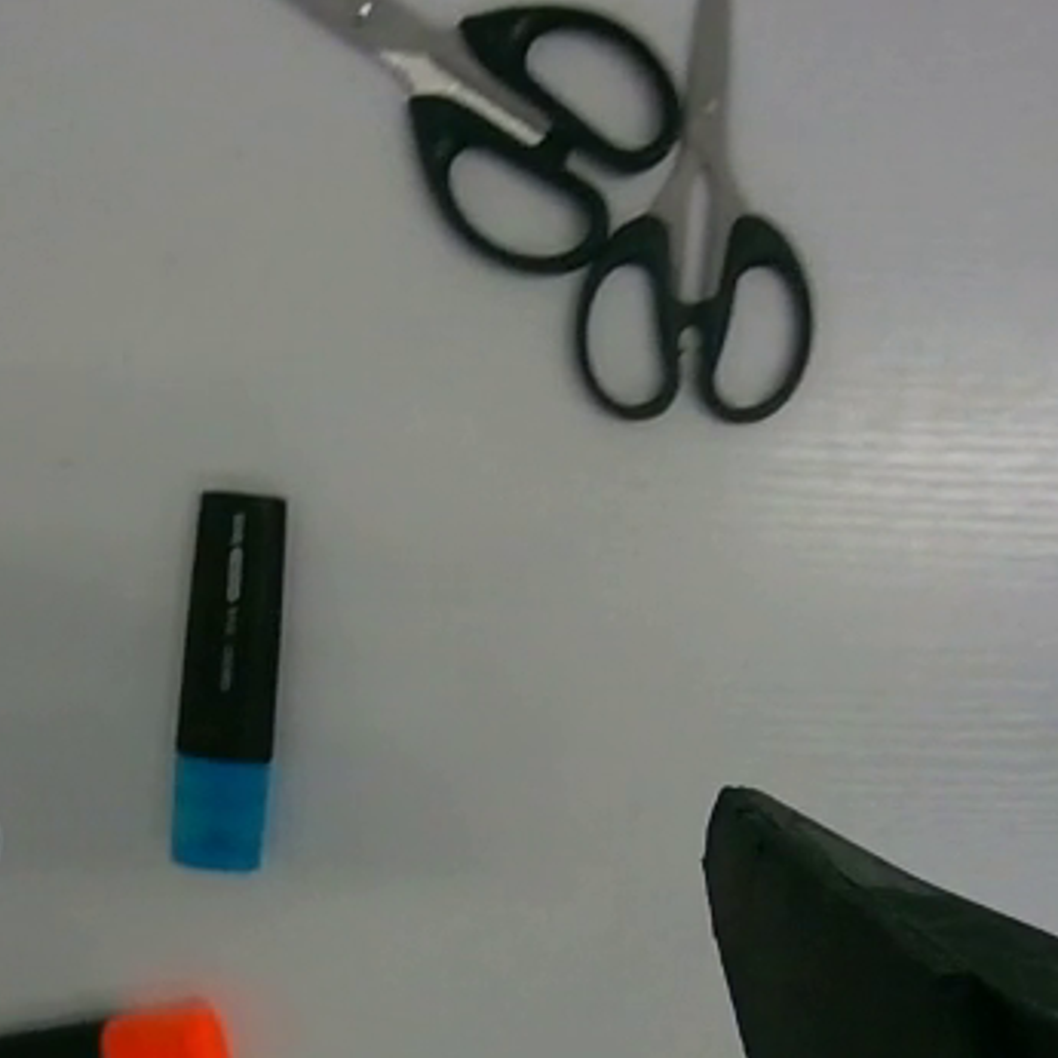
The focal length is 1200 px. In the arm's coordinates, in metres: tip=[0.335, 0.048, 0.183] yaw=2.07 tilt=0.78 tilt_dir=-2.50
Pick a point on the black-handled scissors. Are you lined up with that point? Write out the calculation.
Black-handled scissors: at (479, 99)
Where the gripper would land, going straight down: (463, 658)
Gap right in the image ≈ 0.006 m
Gap up in the image ≈ 0.144 m
Image right, in the arm's axes = (cos(yaw), sin(yaw)) = (cos(2.07), sin(2.07)) = (-0.479, 0.878)
Image up, in the arm's axes = (-sin(yaw), cos(yaw)) = (-0.878, -0.479)
Move = gap right × image right + gap up × image up = 0.006 × (-0.479, 0.878) + 0.144 × (-0.878, -0.479) = (-0.129, -0.064) m
Goal = tip + move = (0.335, 0.048) + (-0.129, -0.064) = (0.206, -0.016) m
Length of the move = √((-0.129)² + (-0.064)²) = 0.144 m
Lined up (within 0.02 m)? 0.144 ≥ 0.02, so no
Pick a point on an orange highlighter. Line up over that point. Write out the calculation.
Orange highlighter: at (157, 1056)
Where the gripper would land, going straight down: (463, 658)
Gap right in the image ≈ -0.087 m
Gap up in the image ≈ -0.114 m
Image right, in the arm's axes = (cos(yaw), sin(yaw)) = (cos(2.07), sin(2.07)) = (-0.479, 0.878)
Image up, in the arm's axes = (-sin(yaw), cos(yaw)) = (-0.878, -0.479)
Move = gap right × image right + gap up × image up = -0.087 × (-0.479, 0.878) + (-0.114) × (-0.878, -0.479) = (0.142, -0.022) m
Goal = tip + move = (0.335, 0.048) + (0.142, -0.022) = (0.477, 0.026) m
Length of the move = √(0.142² + (-0.022)²) = 0.144 m
Lined up before moving (within 0.02 m)? 0.144 ≥ 0.02, so no
